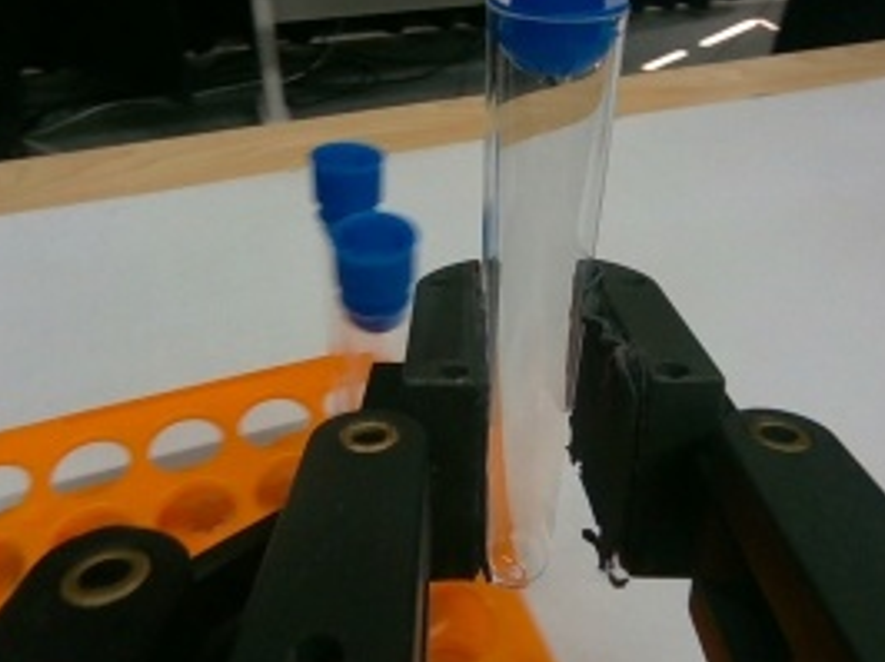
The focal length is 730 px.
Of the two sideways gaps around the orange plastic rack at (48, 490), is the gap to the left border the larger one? no
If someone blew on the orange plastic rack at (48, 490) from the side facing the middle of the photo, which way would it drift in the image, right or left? left
